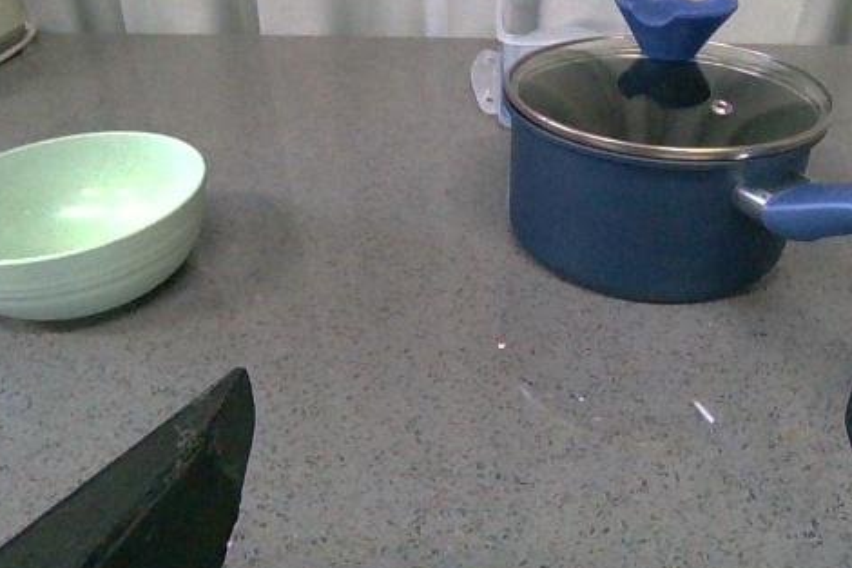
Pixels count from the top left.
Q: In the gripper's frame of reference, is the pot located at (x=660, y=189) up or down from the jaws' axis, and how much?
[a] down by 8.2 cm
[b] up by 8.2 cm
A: a
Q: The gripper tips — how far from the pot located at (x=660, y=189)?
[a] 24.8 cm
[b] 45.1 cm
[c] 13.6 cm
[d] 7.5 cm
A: a
